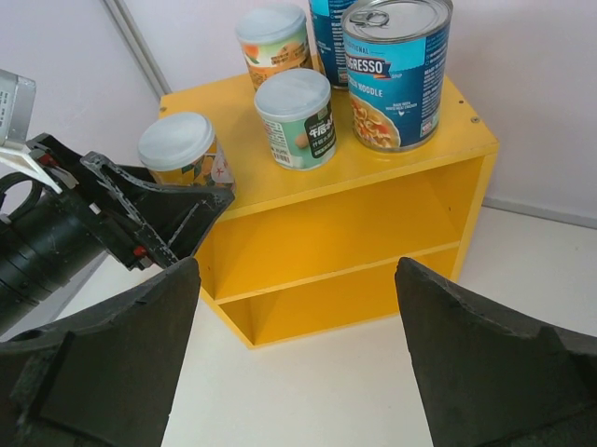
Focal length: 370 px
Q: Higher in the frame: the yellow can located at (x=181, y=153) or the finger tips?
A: the yellow can located at (x=181, y=153)
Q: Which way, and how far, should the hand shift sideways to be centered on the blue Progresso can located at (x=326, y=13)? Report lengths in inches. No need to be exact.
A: right: 1 in
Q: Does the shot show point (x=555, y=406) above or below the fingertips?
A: below
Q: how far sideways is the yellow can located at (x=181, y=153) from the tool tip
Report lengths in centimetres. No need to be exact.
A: left: 9 cm
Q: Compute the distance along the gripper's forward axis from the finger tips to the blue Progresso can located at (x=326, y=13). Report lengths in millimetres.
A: 304 mm
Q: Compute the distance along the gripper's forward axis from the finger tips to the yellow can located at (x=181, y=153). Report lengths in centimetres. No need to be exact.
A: 14 cm
